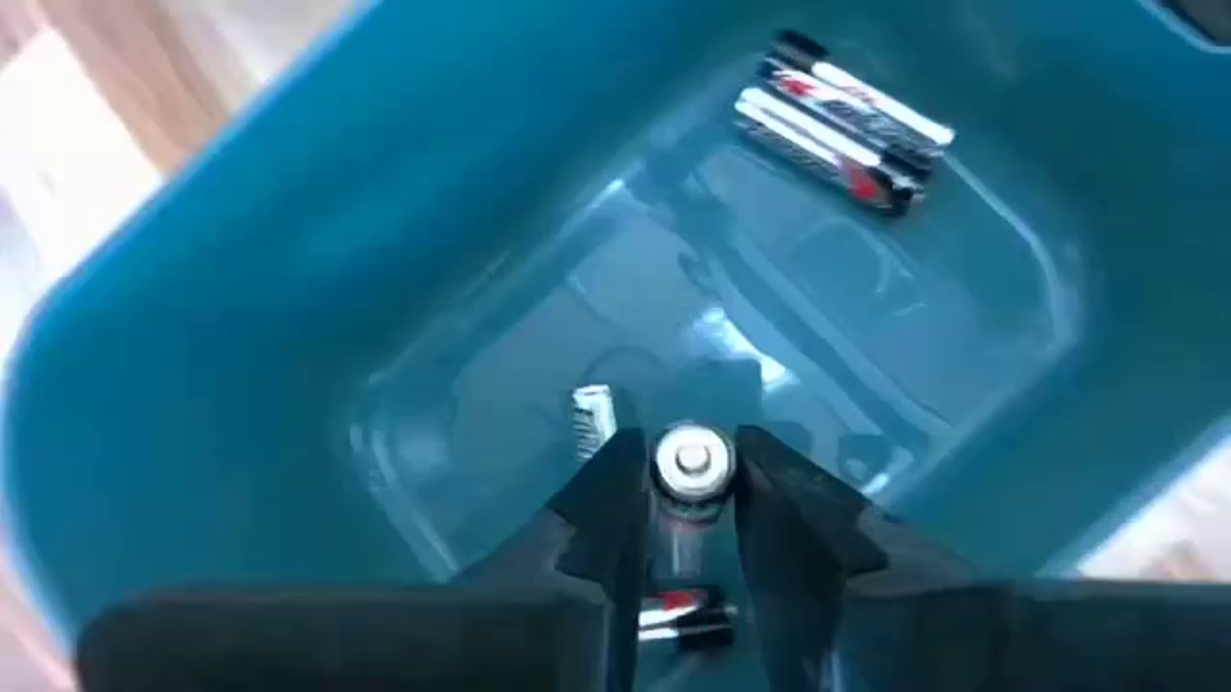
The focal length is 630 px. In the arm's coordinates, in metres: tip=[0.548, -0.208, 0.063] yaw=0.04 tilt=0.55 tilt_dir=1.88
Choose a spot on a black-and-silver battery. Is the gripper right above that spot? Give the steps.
Black-and-silver battery: pixel (776, 122)
Spot straight below the gripper: (683, 459)
Gap right in the picture ≈ 0.021 m
Gap up in the picture ≈ 0.081 m
Picture right, in the arm's axes = (cos(yaw), sin(yaw)) = (cos(0.04), sin(0.04)) = (0.999, 0.040)
Picture up, in the arm's axes = (-sin(yaw), cos(yaw)) = (-0.040, 0.999)
Move = gap right × picture right + gap up × picture up = 0.021 × (0.999, 0.040) + 0.081 × (-0.040, 0.999) = (0.018, 0.082) m
Goal = tip + move = (0.548, -0.208) + (0.018, 0.082) = (0.566, -0.126) m
Distance to move = √(0.018² + 0.082²) = 0.084 m
Lined up (within 0.02 m)? 0.084 ≥ 0.02, so no
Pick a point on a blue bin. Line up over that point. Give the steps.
Blue bin: pixel (481, 229)
Spot straight below the gripper: (683, 459)
Gap right in the picture ≈ -0.054 m
Gap up in the picture ≈ 0.058 m
Picture right, in the arm's axes = (cos(yaw), sin(yaw)) = (cos(0.04), sin(0.04)) = (0.999, 0.040)
Picture up, in the arm's axes = (-sin(yaw), cos(yaw)) = (-0.040, 0.999)
Move = gap right × picture right + gap up × picture up = -0.054 × (0.999, 0.040) + 0.058 × (-0.040, 0.999) = (-0.056, 0.056) m
Goal = tip + move = (0.548, -0.208) + (-0.056, 0.056) = (0.492, -0.152) m
Distance to move = √((-0.056)² + 0.056²) = 0.079 m
Lined up already (within 0.02 m)? 0.079 ≥ 0.02, so no
